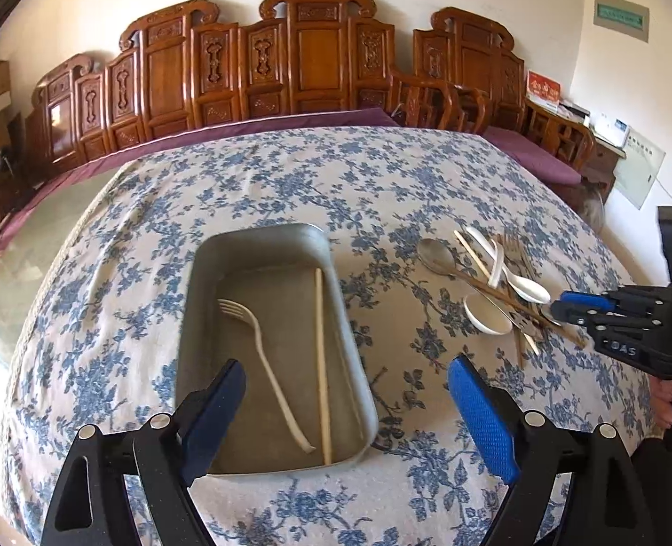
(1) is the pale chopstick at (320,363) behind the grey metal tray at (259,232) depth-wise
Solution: no
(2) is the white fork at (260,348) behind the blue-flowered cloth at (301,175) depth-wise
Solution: no
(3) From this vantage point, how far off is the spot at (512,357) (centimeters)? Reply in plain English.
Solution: The camera sees the spot at (512,357) at a depth of 22.9 centimeters.
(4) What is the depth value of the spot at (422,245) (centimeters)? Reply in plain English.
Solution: The range from the camera to the spot at (422,245) is 31.8 centimeters.
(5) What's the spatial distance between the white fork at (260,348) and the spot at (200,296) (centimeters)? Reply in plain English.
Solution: The straight-line distance between the white fork at (260,348) and the spot at (200,296) is 7.0 centimeters.
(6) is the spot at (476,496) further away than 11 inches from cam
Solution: no
